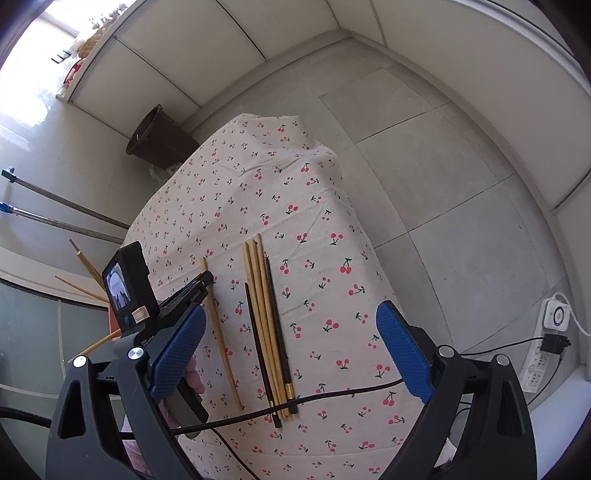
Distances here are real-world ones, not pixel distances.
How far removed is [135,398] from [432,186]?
0.596 m

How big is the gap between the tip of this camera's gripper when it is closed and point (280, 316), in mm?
144

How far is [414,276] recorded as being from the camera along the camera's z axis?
17.05 inches

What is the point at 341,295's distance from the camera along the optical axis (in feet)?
0.777

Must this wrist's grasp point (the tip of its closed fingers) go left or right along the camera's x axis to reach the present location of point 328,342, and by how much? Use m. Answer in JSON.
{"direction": "right", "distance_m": 0.039}

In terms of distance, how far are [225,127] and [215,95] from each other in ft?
2.409

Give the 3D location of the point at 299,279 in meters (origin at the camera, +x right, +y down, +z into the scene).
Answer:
(0.010, 0.042, 0.266)

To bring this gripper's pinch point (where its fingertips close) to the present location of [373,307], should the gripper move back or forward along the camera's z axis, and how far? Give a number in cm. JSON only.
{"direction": "forward", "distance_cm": 8.9}

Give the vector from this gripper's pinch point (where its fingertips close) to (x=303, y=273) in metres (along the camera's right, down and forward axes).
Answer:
(0.012, -0.002, 0.137)

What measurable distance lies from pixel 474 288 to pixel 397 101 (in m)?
0.586

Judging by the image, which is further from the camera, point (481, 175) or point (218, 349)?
point (481, 175)

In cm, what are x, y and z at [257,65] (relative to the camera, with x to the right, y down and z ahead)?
(-16.2, -85.5, 83.3)

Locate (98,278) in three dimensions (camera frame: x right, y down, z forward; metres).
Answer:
(-0.276, 0.050, 0.235)

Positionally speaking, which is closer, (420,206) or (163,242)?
(163,242)

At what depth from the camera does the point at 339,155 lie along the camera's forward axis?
60.3 centimetres

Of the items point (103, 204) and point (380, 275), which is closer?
point (380, 275)

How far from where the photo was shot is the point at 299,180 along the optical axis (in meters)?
0.310

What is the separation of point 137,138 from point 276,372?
1133mm

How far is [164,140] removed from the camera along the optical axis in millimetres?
789

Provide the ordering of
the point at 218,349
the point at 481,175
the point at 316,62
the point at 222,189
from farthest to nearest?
the point at 316,62 > the point at 481,175 > the point at 222,189 > the point at 218,349

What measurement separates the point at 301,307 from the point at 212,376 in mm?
181

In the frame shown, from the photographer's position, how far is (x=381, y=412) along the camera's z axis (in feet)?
0.579

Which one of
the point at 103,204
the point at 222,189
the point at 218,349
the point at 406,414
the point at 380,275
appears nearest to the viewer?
the point at 406,414

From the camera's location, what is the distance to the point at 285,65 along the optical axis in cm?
88.6

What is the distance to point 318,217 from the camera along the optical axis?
278 mm

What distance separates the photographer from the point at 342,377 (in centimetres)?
20.9

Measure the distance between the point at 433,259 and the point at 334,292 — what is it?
0.317 metres
